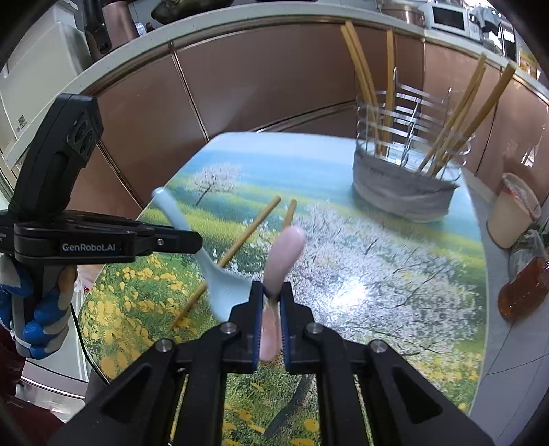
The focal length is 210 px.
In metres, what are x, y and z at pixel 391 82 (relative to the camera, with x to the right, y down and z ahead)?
(0.147, -0.182, 0.178)

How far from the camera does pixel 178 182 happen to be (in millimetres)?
403

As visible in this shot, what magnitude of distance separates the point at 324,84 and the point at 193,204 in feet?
1.817

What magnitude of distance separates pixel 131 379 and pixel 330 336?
0.076 metres

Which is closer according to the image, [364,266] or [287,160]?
[364,266]

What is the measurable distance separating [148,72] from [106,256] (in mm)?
481

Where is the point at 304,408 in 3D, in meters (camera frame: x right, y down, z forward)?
(0.030, 0.162, 0.140)

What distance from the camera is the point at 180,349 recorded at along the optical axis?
68 mm

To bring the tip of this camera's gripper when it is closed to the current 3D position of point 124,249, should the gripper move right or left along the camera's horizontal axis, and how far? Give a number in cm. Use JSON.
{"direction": "left", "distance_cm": 7.8}

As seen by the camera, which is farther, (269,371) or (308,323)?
(269,371)

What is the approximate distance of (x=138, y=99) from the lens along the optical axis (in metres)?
0.344

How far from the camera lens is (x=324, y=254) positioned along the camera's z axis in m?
0.239

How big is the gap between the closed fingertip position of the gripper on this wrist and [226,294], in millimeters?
97

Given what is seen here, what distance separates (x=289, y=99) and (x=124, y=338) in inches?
26.49

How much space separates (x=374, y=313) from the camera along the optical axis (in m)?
0.183

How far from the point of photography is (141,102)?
13.89 inches

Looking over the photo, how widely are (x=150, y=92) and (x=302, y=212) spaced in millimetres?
444

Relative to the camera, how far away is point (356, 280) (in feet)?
0.688

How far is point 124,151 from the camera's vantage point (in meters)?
0.406

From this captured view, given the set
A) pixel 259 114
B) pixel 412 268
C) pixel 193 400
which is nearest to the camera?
pixel 193 400

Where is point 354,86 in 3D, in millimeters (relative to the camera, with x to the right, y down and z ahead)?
(299, -520, 583)

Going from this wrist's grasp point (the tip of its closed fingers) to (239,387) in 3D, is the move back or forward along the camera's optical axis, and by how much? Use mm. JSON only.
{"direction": "forward", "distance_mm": 34}

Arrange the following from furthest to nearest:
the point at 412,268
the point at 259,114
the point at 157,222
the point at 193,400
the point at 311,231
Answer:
the point at 259,114
the point at 157,222
the point at 311,231
the point at 412,268
the point at 193,400

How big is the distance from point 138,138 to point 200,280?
40.9cm

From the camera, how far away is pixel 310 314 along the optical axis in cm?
9.1

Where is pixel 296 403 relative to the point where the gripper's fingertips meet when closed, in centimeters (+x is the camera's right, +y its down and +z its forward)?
(2.2, 12.2, 1.6)
